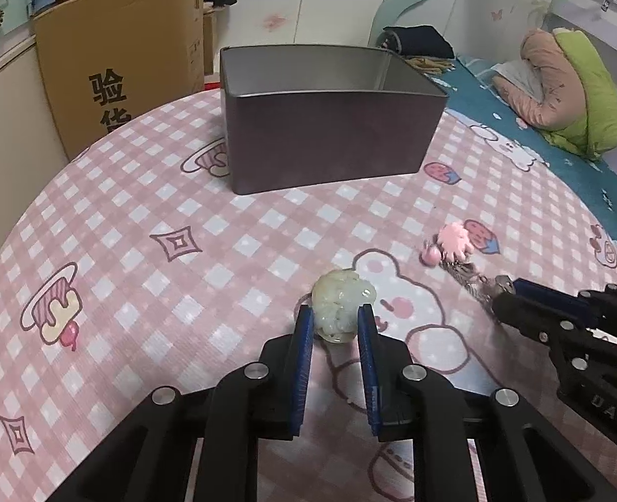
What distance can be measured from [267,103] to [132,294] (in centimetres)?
12.2

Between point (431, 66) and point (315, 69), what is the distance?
4.197ft

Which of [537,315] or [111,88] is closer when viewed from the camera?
[537,315]

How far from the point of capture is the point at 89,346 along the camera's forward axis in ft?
0.398

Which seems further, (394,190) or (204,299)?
(394,190)

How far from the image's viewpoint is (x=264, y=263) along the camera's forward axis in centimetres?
16.2

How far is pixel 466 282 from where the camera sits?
0.165m

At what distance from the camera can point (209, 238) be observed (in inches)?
6.63

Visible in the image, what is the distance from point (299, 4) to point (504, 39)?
126.1 cm

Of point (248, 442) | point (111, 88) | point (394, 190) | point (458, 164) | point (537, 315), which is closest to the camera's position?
point (248, 442)

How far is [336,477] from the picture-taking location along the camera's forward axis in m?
0.102

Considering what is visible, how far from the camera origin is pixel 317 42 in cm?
126.4

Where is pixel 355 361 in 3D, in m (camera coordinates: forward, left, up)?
(0.135, -0.021, -0.052)

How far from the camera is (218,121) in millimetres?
241

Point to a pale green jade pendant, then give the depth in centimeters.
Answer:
[343, 305], 13.7 centimeters

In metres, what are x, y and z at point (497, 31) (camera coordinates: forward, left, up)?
(1.204, -1.091, 1.305)

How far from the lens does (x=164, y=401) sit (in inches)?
2.59

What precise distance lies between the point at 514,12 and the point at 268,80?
6.476 ft
